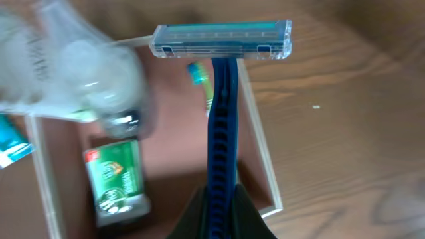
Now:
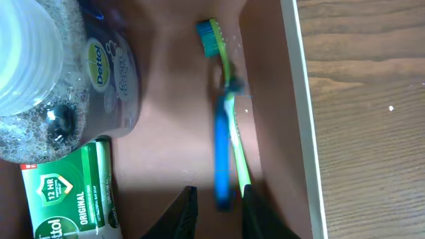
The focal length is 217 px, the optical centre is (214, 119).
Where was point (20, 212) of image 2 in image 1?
[87, 190]
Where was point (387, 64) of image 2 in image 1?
[308, 80]
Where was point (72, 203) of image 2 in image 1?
[119, 180]
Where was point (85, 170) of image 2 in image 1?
[127, 158]
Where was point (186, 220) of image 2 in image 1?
on the gripper
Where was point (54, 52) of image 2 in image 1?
[136, 85]
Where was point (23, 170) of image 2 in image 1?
[89, 162]
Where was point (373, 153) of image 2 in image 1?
[310, 137]
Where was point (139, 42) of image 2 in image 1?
[152, 81]
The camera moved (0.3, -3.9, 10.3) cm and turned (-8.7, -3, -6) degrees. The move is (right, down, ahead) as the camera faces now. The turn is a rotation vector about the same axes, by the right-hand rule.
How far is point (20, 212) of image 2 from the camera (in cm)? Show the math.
In image 1: (87, 190)
Lens distortion: small
Without the rotation = (87, 190) rotated by (8.7, 3, 6) degrees = (101, 141)
Parallax in x = 101 − 20 = 81 px
Pixels from centre = 101 − 214 = -113 px
Depth = (focal length × move right − pixels from centre × move ahead) ÷ parallax = (217 × 0.3 − (-113) × 10.3) ÷ 81 = (65.1 − (-1163.9)) ÷ 81 = 1229 ÷ 81 = 15.2 cm
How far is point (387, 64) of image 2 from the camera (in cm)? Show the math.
In image 1: (308, 80)
Lens distortion: small
Without the rotation = (308, 80) rotated by (8.7, 3, 6) degrees = (331, 55)
Parallax in x = 331 − 387 = -56 px
Pixels from centre = 331 − 214 = 117 px
Depth = (focal length × move right − pixels from centre × move ahead) ÷ parallax = (217 × 0.3 − 117 × 10.3) ÷ (-56) = (65.1 − 1205.1) ÷ (-56) = -1140 ÷ (-56) = 20.4 cm
